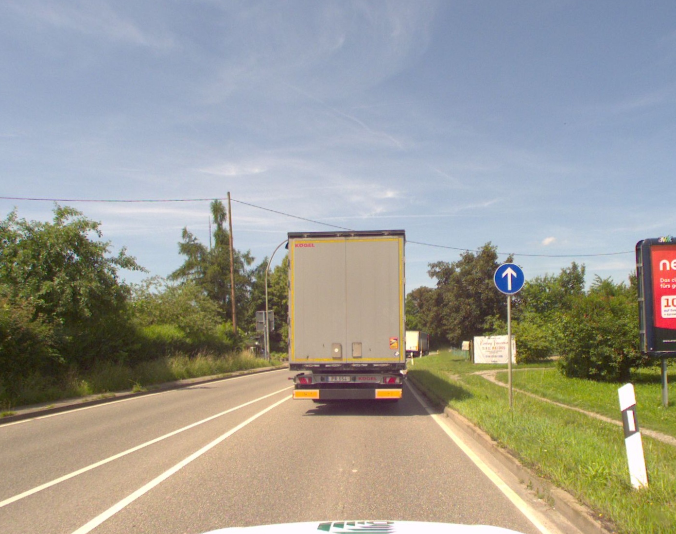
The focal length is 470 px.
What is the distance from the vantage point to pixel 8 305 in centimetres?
1267

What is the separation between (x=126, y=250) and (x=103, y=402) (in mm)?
5630

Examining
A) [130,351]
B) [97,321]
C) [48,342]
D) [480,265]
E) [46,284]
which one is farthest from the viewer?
[480,265]

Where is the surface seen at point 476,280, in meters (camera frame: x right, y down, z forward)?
(9.85, 1.07, 33.45)

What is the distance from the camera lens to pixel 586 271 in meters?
43.3

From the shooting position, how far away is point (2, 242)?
53.1ft

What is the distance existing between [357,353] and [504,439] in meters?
4.58

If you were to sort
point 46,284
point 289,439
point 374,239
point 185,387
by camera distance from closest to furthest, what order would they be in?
point 289,439
point 374,239
point 46,284
point 185,387

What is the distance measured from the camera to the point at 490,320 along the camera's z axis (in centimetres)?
3276

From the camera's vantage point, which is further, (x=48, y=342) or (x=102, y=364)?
(x=102, y=364)

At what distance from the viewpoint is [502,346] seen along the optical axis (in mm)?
28954

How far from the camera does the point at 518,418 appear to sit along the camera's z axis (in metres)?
7.20

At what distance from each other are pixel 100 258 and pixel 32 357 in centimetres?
433

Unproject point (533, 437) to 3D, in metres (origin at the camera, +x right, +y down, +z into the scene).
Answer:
(2.67, 2.28, 6.08)

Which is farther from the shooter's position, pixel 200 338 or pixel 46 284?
pixel 200 338

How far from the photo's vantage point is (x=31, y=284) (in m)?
15.2

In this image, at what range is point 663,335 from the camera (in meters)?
11.0

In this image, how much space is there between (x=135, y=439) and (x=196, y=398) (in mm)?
6347

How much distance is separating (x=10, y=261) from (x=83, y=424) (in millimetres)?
8946

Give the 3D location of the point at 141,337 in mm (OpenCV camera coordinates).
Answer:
(-8095, 2953, 19432)

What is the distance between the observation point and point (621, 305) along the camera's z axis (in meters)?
17.0

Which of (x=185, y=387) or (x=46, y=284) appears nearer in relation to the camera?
(x=46, y=284)

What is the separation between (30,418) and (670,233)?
15.2m
